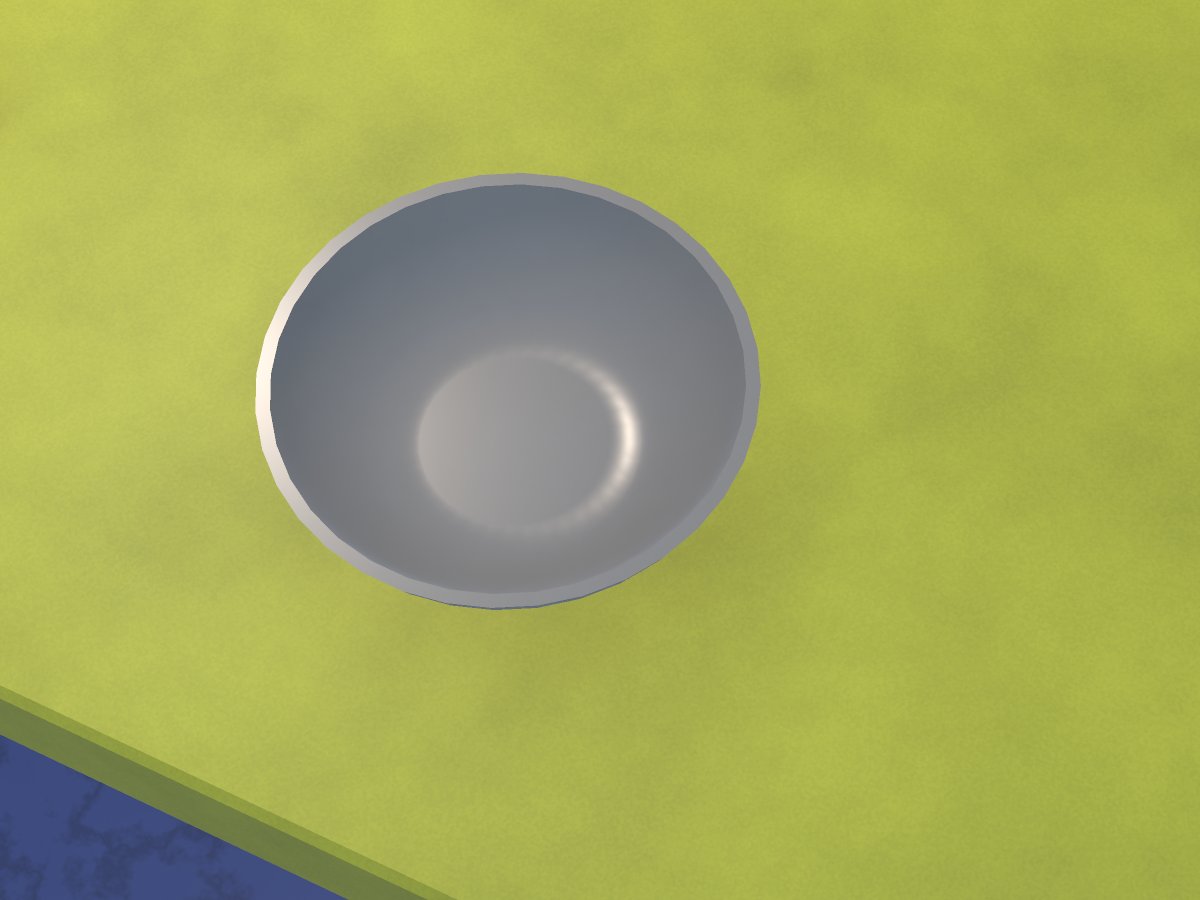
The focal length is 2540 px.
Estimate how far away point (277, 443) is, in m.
0.515
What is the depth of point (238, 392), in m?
0.554
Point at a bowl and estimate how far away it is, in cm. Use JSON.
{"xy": [507, 390], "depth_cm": 54.8}
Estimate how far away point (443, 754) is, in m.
0.512
